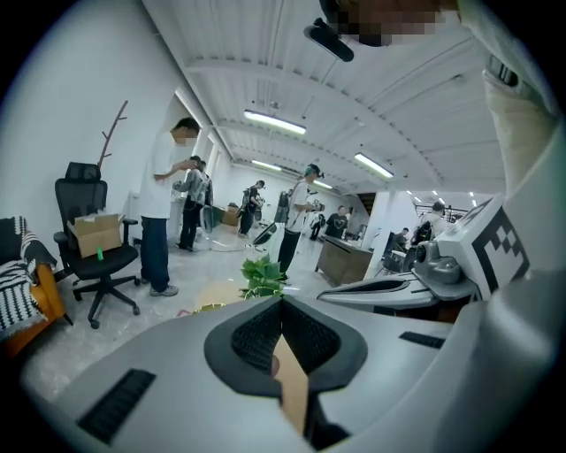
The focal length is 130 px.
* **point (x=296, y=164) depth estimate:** 4.79m
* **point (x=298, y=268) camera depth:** 2.55m
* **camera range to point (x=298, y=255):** 3.30m
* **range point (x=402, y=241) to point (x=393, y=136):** 3.15m
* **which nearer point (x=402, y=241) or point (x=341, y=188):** Point (x=402, y=241)
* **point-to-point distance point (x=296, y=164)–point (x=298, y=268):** 3.93m
